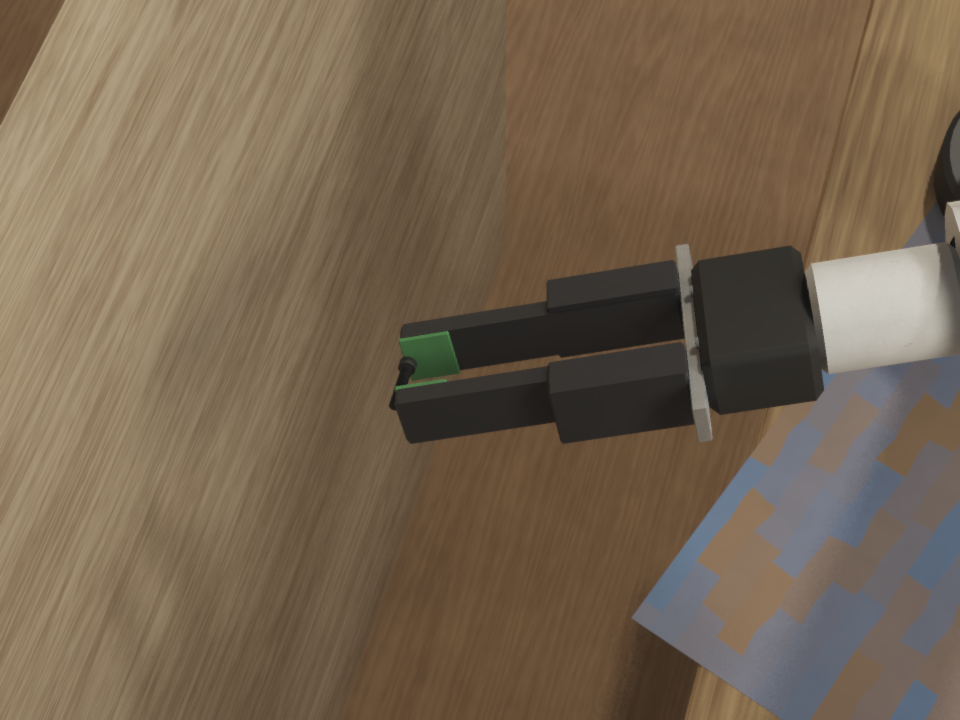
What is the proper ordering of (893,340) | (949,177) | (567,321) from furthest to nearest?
(949,177) → (567,321) → (893,340)

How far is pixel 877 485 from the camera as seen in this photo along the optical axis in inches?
43.66

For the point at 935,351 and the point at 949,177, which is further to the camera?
the point at 949,177

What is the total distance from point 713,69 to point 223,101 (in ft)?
3.948

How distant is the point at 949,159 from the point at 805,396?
0.475 meters

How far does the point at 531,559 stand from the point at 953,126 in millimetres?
718

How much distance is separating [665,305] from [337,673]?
0.905 meters

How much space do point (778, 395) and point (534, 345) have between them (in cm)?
11.4

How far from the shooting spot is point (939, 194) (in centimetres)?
119.2

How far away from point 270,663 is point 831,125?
0.968 meters

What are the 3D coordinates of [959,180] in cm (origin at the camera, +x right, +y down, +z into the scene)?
(30.3, -11.4, 116.9)

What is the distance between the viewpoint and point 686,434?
1.829 metres

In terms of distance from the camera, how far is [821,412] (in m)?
1.132

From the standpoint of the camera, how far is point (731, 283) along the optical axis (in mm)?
780

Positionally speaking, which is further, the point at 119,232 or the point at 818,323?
the point at 119,232

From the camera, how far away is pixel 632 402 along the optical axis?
757 mm

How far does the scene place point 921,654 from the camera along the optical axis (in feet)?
3.475

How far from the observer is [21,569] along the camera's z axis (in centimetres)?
81.0

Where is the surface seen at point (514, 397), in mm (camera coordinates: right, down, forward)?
(14, 16, 771)

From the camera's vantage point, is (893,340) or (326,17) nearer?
(893,340)

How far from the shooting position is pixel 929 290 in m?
0.745

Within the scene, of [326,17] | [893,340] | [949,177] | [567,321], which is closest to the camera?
[893,340]

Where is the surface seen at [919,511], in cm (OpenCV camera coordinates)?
(26.2, 9.0, 110.1)
